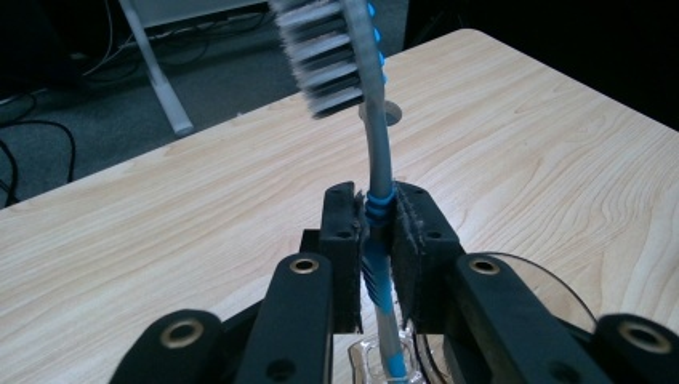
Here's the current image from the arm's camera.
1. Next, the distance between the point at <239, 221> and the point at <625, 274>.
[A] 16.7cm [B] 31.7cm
[B] 31.7cm
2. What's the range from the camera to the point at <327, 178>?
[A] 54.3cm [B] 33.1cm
[B] 33.1cm
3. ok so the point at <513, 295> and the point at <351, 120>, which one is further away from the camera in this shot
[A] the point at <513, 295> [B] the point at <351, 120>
[B] the point at <351, 120>
